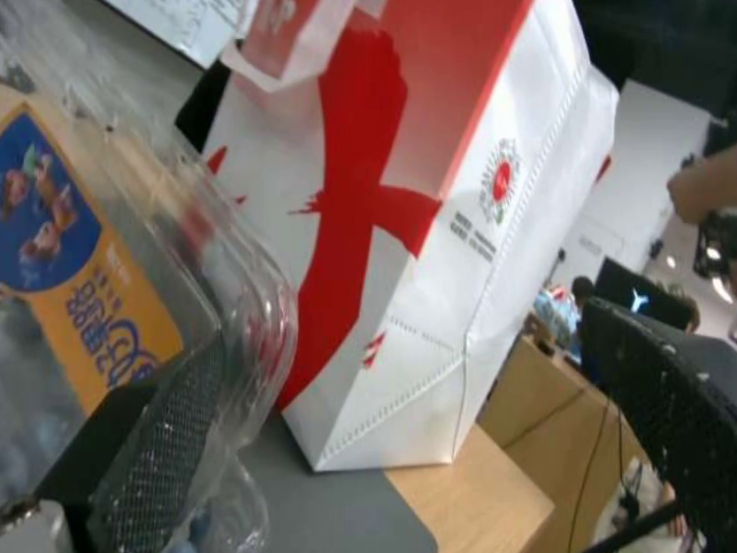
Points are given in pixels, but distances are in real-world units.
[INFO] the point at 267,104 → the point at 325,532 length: 25 cm.
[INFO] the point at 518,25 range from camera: 25 cm.
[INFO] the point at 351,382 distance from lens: 27 cm.
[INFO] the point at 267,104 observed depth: 36 cm.
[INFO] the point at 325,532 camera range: 24 cm.
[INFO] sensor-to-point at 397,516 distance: 29 cm.
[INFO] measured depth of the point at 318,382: 29 cm.
